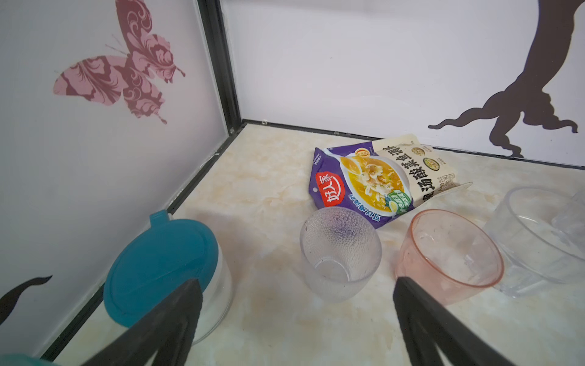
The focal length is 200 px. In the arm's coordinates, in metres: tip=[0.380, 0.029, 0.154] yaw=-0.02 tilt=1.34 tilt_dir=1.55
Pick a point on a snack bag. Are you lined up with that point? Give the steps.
Snack bag: pixel (378, 177)
Going straight down, the gripper lands at: (294, 364)
Error right in the picture: about 0.142 m
Error up in the picture: about 0.217 m
Picture right, in the arm's axes = (cos(yaw), sin(yaw)) = (cos(-0.02), sin(-0.02)) = (1.000, -0.020)
Picture up, in the arm's axes = (-sin(yaw), cos(yaw)) = (0.020, 1.000)
Move = error right * picture right + error up * picture up = 0.142 * (1.000, -0.020) + 0.217 * (0.020, 1.000) = (0.146, 0.214) m
New position = tip + move = (0.380, 0.029) + (0.146, 0.214) = (0.526, 0.243) m
Distance to move = sqrt(0.146^2 + 0.214^2) = 0.259 m
Lined up (within 0.02 m)? 0.259 >= 0.02, so no
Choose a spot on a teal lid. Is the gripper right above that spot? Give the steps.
Teal lid: pixel (171, 254)
Going straight down, the gripper lands at: (294, 364)
Error right in the picture: about -0.103 m
Error up in the picture: about 0.054 m
Picture right, in the arm's axes = (cos(yaw), sin(yaw)) = (cos(-0.02), sin(-0.02)) = (1.000, -0.020)
Picture up, in the arm's axes = (-sin(yaw), cos(yaw)) = (0.020, 1.000)
Move = error right * picture right + error up * picture up = -0.103 * (1.000, -0.020) + 0.054 * (0.020, 1.000) = (-0.102, 0.056) m
New position = tip + move = (0.380, 0.029) + (-0.102, 0.056) = (0.278, 0.085) m
Distance to move = sqrt((-0.102)^2 + 0.056^2) = 0.116 m
Lined up (within 0.02 m)? 0.116 >= 0.02, so no
